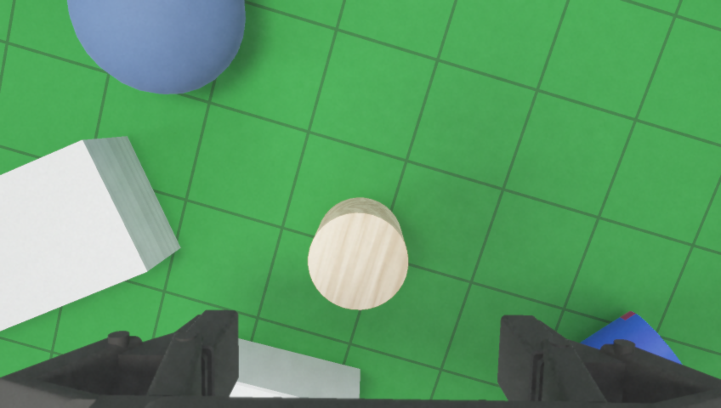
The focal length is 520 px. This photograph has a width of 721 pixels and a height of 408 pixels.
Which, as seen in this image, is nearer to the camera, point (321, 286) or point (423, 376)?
point (321, 286)

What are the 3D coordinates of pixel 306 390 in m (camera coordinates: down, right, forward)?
(0.072, -0.021, 0.202)

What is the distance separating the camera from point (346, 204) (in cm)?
20.6

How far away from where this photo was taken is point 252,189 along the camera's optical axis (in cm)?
21.8

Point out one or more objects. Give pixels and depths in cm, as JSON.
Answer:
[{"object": "block", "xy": [76, 227], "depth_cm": 18.7}, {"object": "ball", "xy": [160, 40], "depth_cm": 15.8}, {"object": "cylinder", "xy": [358, 254], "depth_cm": 18.6}]

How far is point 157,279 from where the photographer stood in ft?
0.740

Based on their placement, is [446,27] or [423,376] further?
[423,376]

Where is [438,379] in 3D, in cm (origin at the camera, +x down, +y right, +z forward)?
(7.8, 3.5, 23.1)

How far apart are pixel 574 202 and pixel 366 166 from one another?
88mm

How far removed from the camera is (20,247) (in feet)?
0.618

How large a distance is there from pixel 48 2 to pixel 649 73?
24.1 centimetres

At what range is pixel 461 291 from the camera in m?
0.224

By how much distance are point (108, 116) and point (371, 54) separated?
11.1 cm

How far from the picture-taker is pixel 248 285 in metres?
0.225

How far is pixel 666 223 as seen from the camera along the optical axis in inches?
8.58

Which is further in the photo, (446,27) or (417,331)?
(417,331)

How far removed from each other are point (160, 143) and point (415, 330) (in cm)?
13.4

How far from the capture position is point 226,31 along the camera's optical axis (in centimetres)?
17.0
